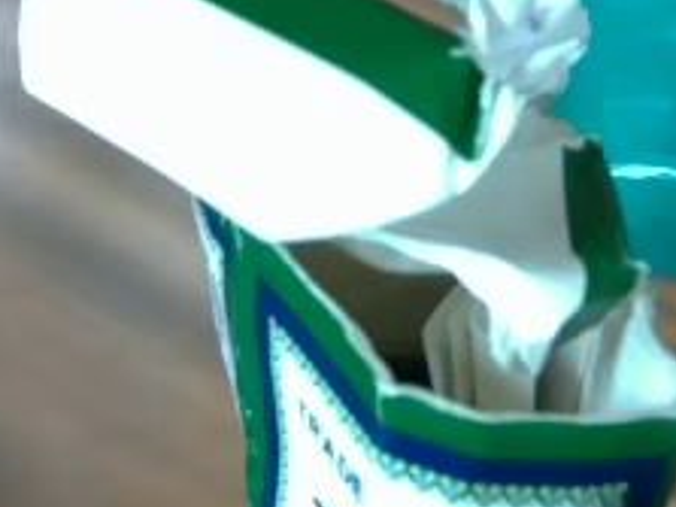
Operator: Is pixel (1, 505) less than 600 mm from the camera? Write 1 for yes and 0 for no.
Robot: 1
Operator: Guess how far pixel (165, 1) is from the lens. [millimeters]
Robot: 60 mm
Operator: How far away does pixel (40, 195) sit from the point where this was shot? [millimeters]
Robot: 207 mm
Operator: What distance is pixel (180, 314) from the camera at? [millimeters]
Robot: 205 mm
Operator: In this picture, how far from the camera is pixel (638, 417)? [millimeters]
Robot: 55 mm
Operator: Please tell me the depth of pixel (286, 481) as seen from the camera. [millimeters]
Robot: 65 mm
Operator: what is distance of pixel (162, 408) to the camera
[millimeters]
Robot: 215 mm
